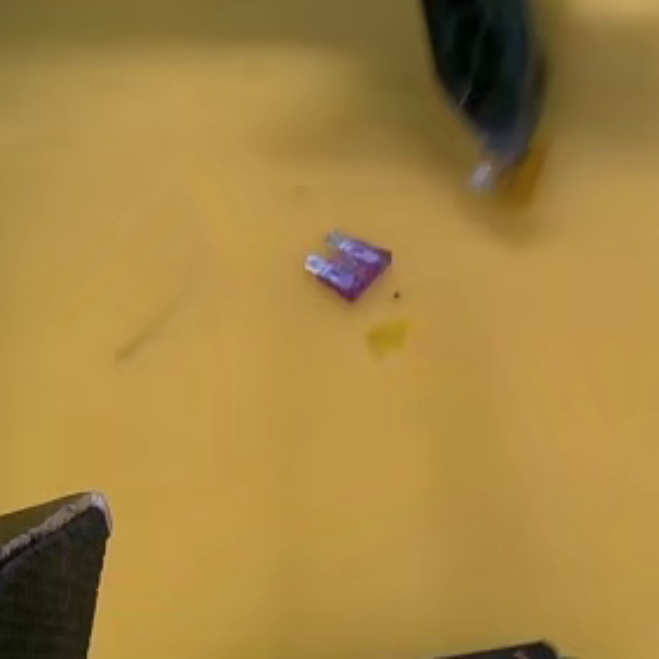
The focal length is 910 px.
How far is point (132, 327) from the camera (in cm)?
23.3
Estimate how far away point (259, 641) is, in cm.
19.9
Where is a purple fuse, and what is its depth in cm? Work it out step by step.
Position in the image: (352, 261)
Endpoints: (326, 245), (373, 280)
Apparent size = sqrt((373 - 326)^2 + (280 - 245)^2) = 59 px
Real size ≈ 1.7 cm
Depth = focal length * real size / apparent size = 910 * 1.7 / 59 = 26.2 cm
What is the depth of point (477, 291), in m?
0.248
